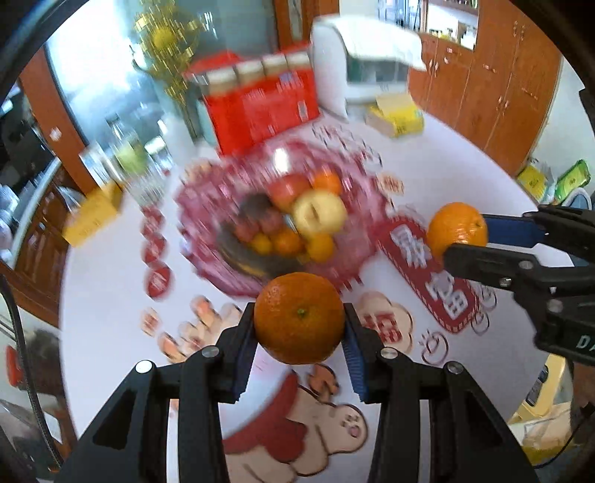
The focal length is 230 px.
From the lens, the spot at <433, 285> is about 0.279 m away.
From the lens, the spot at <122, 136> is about 0.361 m away.
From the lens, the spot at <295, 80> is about 0.412 m away.
